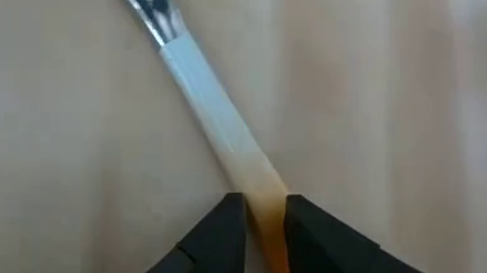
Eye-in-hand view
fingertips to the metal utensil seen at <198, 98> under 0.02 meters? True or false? false
